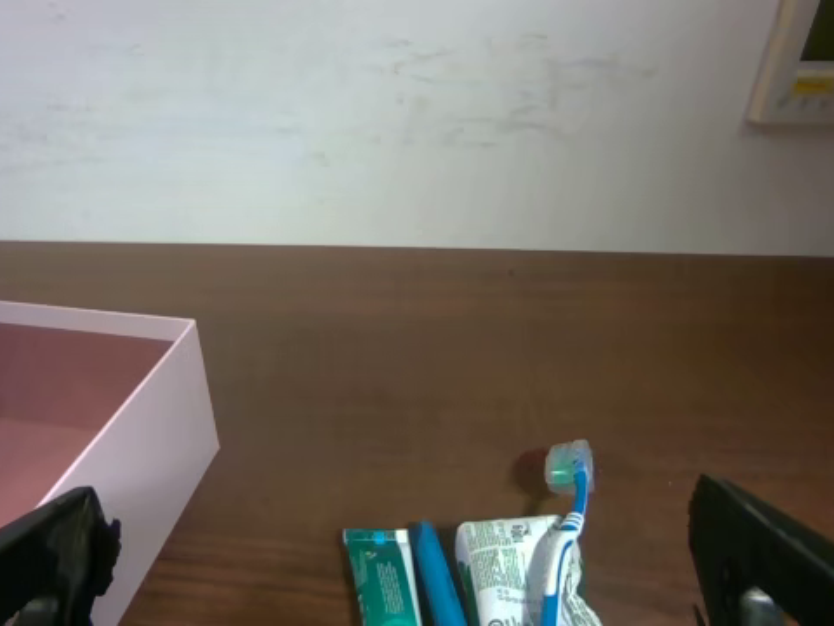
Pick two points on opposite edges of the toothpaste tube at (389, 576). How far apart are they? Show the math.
Actual size ≈ 2.6 cm
Endpoints: (355, 581), (412, 573)
Size in pixels = √((412 − 355)² + (581 − 573)²) = 58 px
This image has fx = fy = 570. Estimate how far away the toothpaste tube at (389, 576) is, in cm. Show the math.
Distance from the camera = focal length × actual size / size in pixels = 570 × 2.6 / 58 = 25.6 cm
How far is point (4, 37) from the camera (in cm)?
54.1
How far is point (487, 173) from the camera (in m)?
0.59
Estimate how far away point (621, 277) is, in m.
0.57
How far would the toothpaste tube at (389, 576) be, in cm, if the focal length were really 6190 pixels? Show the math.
Distance from the camera = focal length × actual size / size in pixels = 6190 × 2.6 / 58 = 277.5 cm
